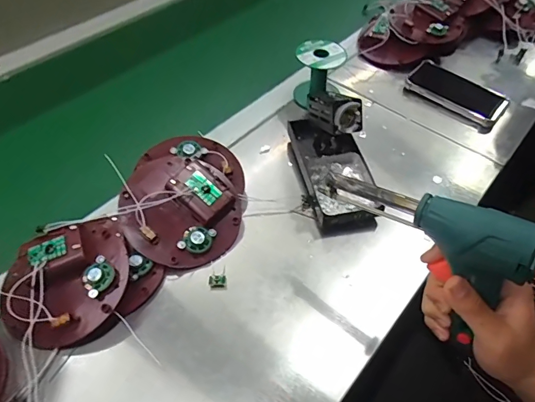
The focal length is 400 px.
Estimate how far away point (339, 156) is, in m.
0.421
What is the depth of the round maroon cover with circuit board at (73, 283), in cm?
37.4
